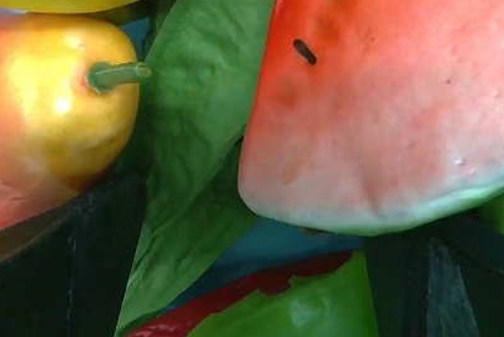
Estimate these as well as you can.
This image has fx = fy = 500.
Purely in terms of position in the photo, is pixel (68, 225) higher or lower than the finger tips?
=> lower
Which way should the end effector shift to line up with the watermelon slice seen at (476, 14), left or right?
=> right
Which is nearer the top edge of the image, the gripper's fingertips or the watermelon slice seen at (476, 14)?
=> the watermelon slice seen at (476, 14)
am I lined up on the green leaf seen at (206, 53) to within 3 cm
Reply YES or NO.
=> NO
